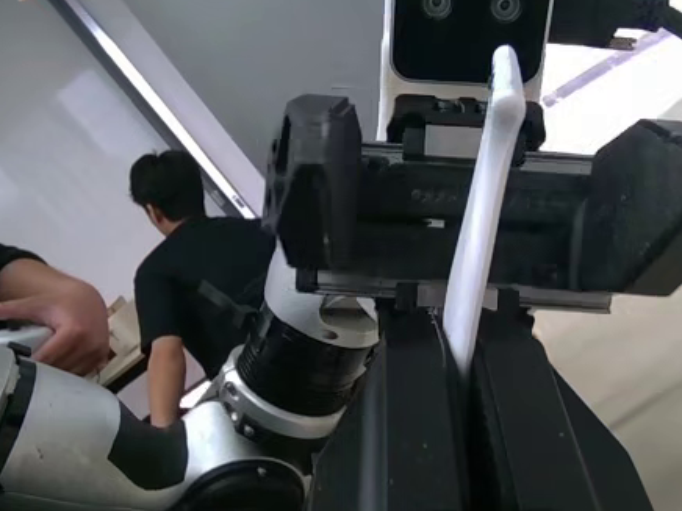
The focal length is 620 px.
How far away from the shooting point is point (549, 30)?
16.6cm

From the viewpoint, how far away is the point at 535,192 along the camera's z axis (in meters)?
0.136

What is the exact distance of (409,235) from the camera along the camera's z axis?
140 millimetres

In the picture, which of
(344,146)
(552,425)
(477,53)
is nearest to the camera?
(552,425)

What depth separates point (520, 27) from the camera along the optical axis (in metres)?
0.150

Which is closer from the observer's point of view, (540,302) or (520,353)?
(520,353)

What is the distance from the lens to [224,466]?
0.278m

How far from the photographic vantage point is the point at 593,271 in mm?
122

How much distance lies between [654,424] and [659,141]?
225mm

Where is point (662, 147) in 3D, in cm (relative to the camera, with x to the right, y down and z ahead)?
(5.4, -1.8, 9.9)

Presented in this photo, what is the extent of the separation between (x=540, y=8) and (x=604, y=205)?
0.192ft

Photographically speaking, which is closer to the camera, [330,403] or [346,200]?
[346,200]

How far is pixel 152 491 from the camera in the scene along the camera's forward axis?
28.2 centimetres

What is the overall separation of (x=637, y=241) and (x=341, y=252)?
5.8 centimetres

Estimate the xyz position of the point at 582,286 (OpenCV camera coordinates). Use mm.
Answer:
(51, 7, 127)

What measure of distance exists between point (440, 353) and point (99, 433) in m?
0.248

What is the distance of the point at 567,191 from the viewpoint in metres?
0.134

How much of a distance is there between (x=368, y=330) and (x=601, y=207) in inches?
6.24

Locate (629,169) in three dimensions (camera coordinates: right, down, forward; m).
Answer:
(0.053, -0.016, 0.110)

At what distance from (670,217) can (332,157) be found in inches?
2.24

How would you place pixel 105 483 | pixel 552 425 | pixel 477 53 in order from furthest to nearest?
pixel 105 483, pixel 477 53, pixel 552 425

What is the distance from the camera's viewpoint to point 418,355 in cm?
7.3

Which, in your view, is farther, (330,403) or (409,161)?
(330,403)
